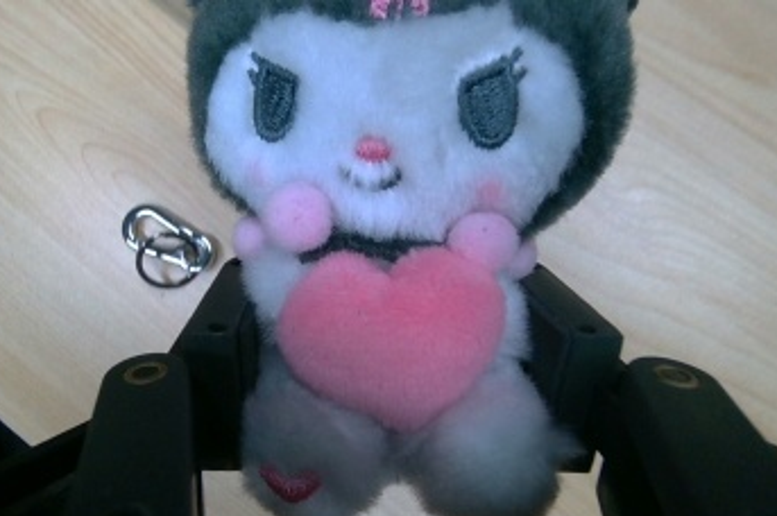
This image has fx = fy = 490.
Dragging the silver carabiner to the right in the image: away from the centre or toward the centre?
toward the centre
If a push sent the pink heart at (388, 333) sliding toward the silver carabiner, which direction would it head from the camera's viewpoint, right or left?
left
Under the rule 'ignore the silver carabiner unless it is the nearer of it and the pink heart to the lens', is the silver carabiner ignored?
yes
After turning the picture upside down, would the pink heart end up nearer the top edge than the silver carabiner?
yes
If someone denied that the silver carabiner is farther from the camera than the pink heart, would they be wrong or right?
wrong
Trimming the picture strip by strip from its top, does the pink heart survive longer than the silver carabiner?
yes
